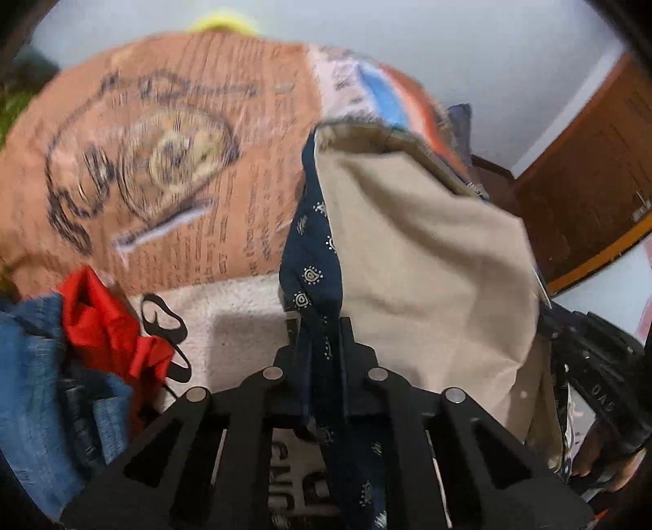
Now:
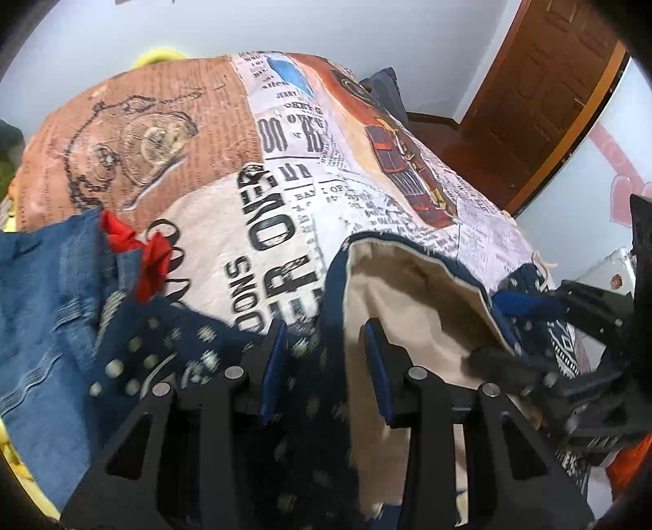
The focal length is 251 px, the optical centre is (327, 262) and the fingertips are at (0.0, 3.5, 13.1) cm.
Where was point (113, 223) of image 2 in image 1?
[92, 289]
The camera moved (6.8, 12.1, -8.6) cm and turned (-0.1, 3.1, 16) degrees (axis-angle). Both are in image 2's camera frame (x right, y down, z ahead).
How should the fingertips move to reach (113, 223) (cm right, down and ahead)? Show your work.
Match in image 1: (92, 289)
Lens distortion: too large to triangulate
Estimated depth ≈ 20.6 cm
Right of the camera ≈ -24.5 cm
Down from the camera ≈ -4.4 cm
Offset = (right, down, depth) − fingertips = (-24.5, -4.4, 20.6) − (0.0, 3.5, 13.1) = (-24.5, -7.9, 7.5) cm
Between the fingers? no
